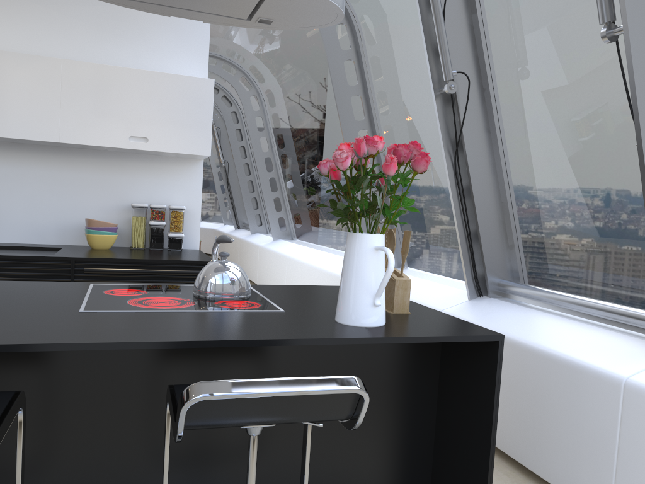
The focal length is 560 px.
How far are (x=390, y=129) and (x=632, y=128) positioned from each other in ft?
7.59

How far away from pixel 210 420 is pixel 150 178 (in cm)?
312

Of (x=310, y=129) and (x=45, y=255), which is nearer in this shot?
(x=45, y=255)

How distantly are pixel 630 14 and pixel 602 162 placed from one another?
0.81m

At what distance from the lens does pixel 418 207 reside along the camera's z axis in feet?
14.6

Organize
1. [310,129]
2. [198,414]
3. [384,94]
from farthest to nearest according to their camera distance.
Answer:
[310,129] > [384,94] > [198,414]

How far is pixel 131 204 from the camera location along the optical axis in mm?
3810

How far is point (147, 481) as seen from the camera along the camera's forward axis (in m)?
1.72

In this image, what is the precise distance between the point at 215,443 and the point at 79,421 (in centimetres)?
42

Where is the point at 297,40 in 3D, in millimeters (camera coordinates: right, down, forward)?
(-261, -2113, 5864)

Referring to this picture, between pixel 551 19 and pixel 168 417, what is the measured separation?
8.24 ft

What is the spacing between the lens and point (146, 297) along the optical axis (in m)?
1.99

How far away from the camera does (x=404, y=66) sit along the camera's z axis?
163 inches

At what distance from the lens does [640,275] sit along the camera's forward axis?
2606 millimetres

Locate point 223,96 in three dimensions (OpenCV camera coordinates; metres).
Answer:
(-1.67, -2.45, 9.40)

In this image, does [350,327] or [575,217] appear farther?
[575,217]

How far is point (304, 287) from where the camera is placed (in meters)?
2.51

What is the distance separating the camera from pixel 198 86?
12.2 feet

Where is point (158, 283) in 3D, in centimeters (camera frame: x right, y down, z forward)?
(-68, 17, 233)

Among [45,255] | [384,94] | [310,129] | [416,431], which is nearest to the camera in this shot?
[416,431]

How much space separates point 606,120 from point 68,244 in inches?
132

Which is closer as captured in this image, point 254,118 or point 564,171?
point 564,171

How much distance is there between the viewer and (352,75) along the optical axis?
5005 millimetres
